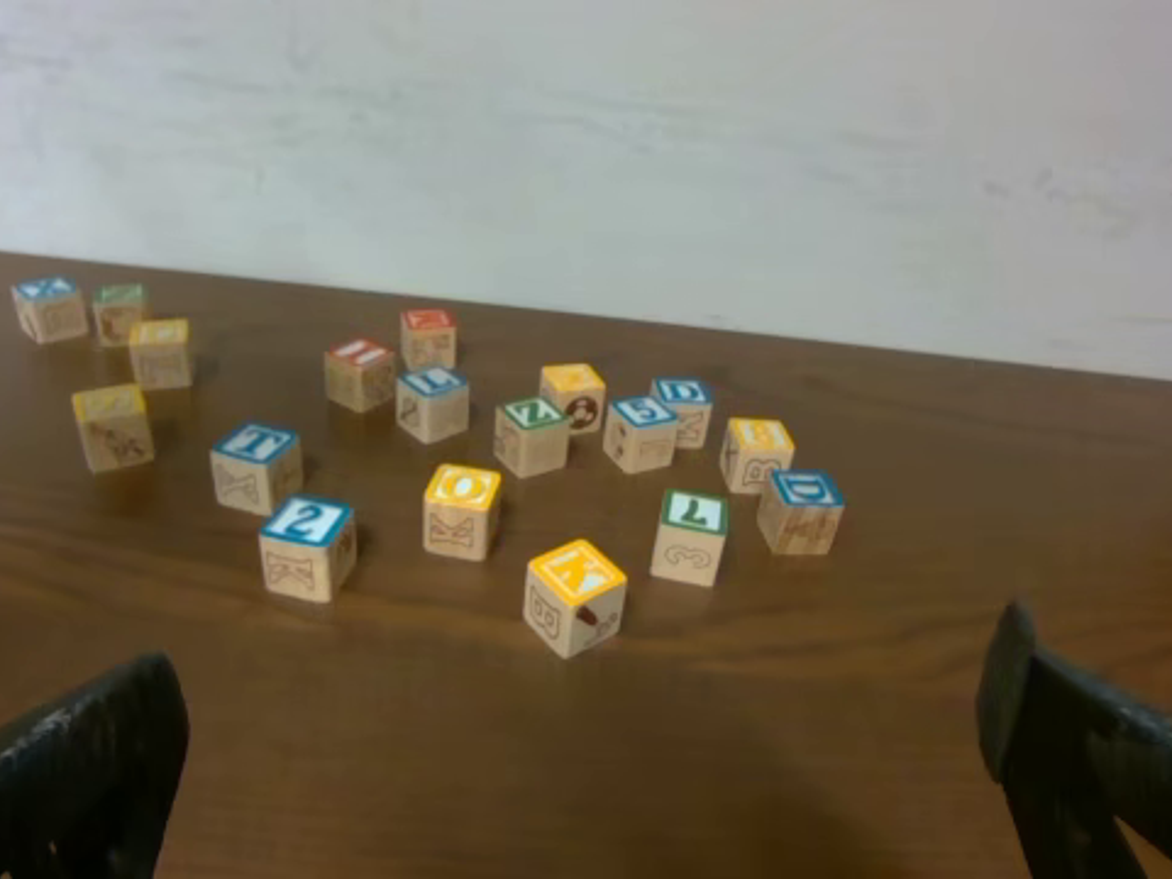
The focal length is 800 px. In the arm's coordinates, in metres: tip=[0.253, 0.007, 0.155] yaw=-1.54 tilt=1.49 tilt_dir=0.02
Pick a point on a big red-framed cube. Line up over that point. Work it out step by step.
Big red-framed cube: pixel (357, 365)
Where the gripper would land: below the image
Error right in the image: about -0.117 m
Error up in the image: about 0.343 m
Image right, in the arm's axes = (cos(yaw), sin(yaw)) = (cos(-1.54), sin(-1.54)) = (0.031, -1.000)
Image up, in the arm's axes = (-sin(yaw), cos(yaw)) = (1.000, 0.031)
Move = error right * image right + error up * image up = -0.117 * (0.031, -1.000) + 0.343 * (1.000, 0.031) = (0.339, 0.128) m
Goal = tip + move = (0.253, 0.007) + (0.339, 0.128) = (0.592, 0.135) m
Distance to move = sqrt(0.339^2 + 0.128^2) = 0.362 m
Lined up already (within 0.02 m)? 0.362 >= 0.02, so no
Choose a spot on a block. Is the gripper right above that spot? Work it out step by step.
Block: pixel (575, 584)
Where the gripper would land: below the image
Error right in the image: about 0.008 m
Error up in the image: about 0.176 m
Image right, in the arm's axes = (cos(yaw), sin(yaw)) = (cos(-1.54), sin(-1.54)) = (0.031, -1.000)
Image up, in the arm's axes = (-sin(yaw), cos(yaw)) = (1.000, 0.031)
Move = error right * image right + error up * image up = 0.008 * (0.031, -1.000) + 0.176 * (1.000, 0.031) = (0.176, -0.003) m
Goal = tip + move = (0.253, 0.007) + (0.176, -0.003) = (0.429, 0.004) m
Distance to move = sqrt(0.176^2 + (-0.003)^2) = 0.176 m
Lined up (within 0.02 m)? 0.176 >= 0.02, so no
